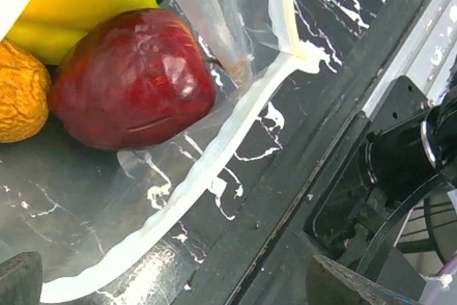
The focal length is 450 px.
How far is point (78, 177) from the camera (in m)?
0.268
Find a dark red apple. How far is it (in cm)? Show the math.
Location: (134, 86)
Edge pixels: (61, 121), (198, 47)
Size in pixels = sqrt((198 - 61)**2 + (121 - 47)**2) = 156 px
Physical size ~ 7.7 cm
Distance from the camera = focal length * physical size / size in pixels = 450 * 7.7 / 156 = 22.2 cm
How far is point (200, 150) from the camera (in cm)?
30.8
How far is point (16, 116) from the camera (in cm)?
22.0
